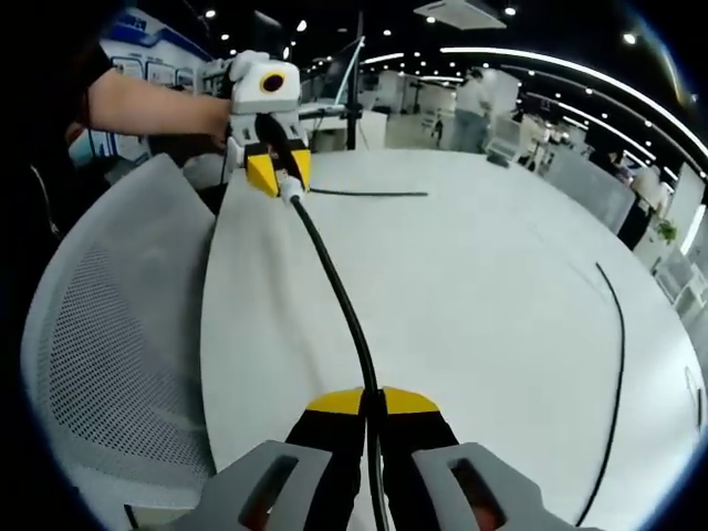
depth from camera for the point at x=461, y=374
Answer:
0.181 metres
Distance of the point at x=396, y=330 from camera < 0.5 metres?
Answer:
yes
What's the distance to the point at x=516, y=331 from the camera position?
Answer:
0.213 metres
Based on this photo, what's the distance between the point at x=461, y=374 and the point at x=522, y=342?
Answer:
0.089 metres
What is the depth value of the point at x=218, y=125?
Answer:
0.239 metres
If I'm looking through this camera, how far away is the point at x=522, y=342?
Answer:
0.202 metres
